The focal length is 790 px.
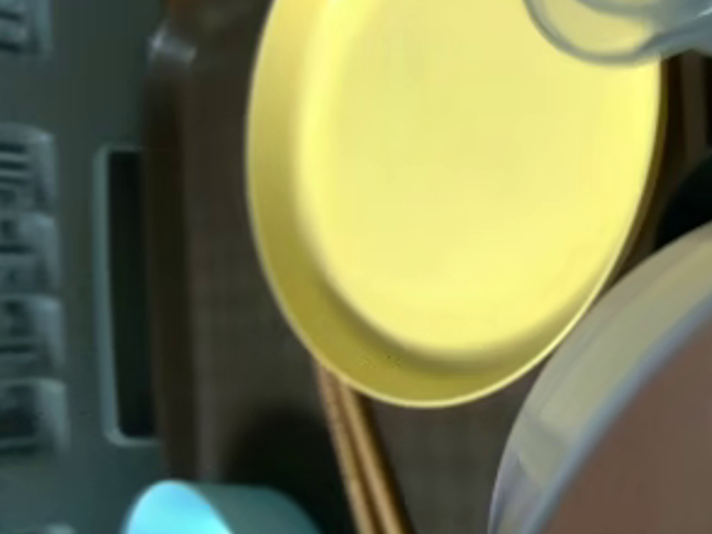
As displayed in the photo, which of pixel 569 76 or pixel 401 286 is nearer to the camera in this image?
pixel 569 76

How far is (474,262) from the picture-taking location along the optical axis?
10.34 inches

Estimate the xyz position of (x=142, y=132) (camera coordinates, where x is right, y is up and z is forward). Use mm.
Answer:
(-106, 68, 429)

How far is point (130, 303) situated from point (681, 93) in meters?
0.30

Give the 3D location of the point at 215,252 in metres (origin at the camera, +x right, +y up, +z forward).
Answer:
(-0.065, 0.006, 0.391)

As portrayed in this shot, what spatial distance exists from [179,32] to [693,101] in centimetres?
28.5

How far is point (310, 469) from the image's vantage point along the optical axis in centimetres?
33.5

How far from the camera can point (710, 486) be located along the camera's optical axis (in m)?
0.12

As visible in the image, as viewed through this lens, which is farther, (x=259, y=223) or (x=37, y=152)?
(x=37, y=152)

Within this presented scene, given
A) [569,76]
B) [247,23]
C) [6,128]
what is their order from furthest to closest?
[6,128] > [247,23] > [569,76]

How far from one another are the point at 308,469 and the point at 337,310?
0.244 ft

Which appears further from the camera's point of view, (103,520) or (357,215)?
(103,520)

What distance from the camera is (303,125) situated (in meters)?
0.33

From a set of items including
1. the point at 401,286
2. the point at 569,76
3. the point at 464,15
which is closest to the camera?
the point at 569,76

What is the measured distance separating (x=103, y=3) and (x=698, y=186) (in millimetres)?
342

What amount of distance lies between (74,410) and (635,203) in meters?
0.30

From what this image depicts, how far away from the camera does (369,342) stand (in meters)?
0.30

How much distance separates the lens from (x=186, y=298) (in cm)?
41.3

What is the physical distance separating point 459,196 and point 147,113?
0.22 meters

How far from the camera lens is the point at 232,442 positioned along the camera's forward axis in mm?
381

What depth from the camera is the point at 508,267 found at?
0.25m

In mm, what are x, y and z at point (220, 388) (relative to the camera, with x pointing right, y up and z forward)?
(-63, -59, 390)

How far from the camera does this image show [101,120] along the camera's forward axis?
1.374 ft
